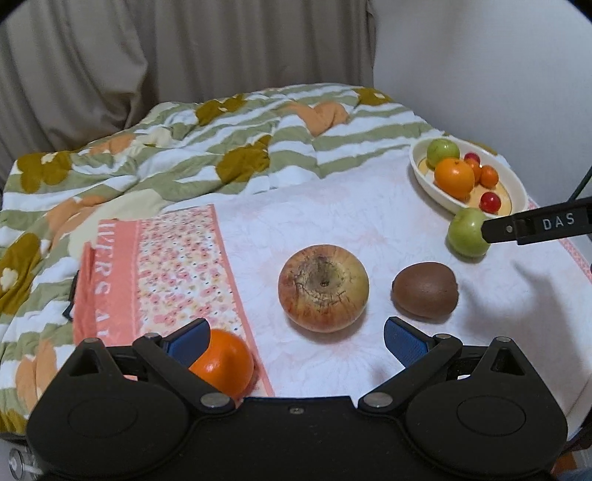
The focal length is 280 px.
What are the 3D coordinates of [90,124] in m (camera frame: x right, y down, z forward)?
(-0.923, -0.600, 0.867)

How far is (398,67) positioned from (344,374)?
1.343m

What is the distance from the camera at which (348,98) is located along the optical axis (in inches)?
37.51

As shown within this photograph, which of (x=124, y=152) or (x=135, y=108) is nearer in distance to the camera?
(x=124, y=152)

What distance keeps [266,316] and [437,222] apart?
23.5 cm

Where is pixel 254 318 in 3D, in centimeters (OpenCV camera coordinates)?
(-3.9, 5.6, 24.8)

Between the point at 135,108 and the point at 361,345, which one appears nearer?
the point at 361,345

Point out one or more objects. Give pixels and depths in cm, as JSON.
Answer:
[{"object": "cream bowl", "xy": [518, 192], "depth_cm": 31.5}, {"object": "loose green apple", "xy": [467, 233], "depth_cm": 25.3}, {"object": "brown kiwi", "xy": [426, 289], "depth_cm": 21.9}, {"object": "reddish-yellow apple", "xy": [323, 287], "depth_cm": 20.2}, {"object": "pink flowered cloth", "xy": [163, 267], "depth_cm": 28.8}, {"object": "small orange", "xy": [224, 364], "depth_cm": 18.4}]

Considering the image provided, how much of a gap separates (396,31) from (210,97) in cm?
96.1

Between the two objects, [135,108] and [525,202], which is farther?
[135,108]

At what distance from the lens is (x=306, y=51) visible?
3.716 feet

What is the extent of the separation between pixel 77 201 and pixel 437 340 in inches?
35.34

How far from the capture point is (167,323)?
245 mm

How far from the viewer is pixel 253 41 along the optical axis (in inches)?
39.19

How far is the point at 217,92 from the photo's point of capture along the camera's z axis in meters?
1.158

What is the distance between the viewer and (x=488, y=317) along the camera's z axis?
0.757 feet

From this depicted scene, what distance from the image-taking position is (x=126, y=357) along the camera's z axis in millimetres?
83

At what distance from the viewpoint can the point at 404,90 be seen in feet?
3.463
